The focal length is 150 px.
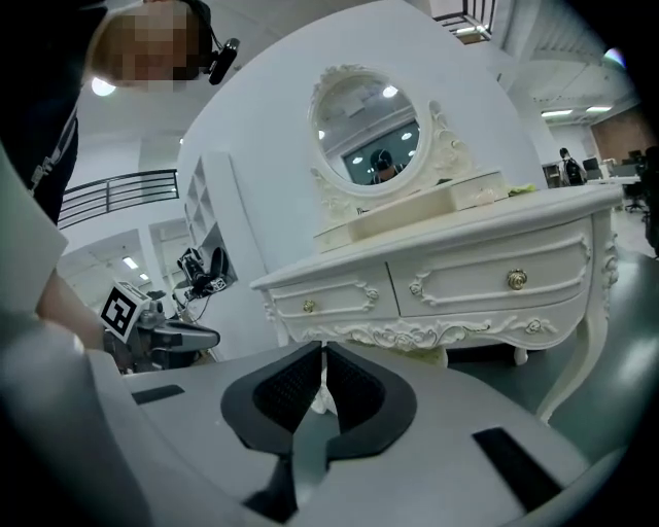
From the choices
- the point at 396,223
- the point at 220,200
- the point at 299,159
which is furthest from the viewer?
the point at 220,200

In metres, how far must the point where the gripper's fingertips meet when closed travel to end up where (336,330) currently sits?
0.298

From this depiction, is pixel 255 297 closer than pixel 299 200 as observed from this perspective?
No

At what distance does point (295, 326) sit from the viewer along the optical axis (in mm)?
455

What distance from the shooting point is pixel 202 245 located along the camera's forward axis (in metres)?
1.373

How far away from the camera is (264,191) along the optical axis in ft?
3.121

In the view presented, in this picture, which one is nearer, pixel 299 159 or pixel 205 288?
pixel 299 159

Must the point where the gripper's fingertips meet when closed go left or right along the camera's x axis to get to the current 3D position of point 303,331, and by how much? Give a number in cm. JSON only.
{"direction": "left", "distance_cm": 6.9}

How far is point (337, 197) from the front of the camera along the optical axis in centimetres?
66.3

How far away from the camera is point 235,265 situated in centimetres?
104.4

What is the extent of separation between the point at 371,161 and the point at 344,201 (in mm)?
203

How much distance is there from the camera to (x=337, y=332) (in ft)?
1.237

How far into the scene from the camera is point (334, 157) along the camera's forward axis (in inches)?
25.11

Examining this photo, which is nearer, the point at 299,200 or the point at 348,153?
the point at 348,153

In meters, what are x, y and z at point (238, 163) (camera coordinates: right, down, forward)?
(-0.726, -0.797, 1.026)

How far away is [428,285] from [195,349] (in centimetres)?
38.7

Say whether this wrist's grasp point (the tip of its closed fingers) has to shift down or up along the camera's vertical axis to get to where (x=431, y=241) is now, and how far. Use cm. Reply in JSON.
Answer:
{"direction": "up", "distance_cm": 8.5}

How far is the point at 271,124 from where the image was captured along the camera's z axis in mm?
753

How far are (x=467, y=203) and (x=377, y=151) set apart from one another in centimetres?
39.7

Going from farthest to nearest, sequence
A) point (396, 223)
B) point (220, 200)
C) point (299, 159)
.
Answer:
point (220, 200), point (299, 159), point (396, 223)

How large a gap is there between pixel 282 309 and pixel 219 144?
1.711m

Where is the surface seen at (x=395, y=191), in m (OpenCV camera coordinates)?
(0.249, -0.261, 0.523)

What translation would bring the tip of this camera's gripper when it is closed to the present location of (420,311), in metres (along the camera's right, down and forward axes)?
(0.177, 0.038, 0.150)

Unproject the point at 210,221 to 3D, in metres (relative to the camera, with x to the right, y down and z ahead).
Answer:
(-1.009, -0.345, 1.123)

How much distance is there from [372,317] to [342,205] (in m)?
0.505

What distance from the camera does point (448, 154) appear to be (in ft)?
1.266

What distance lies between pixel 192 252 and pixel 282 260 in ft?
2.956
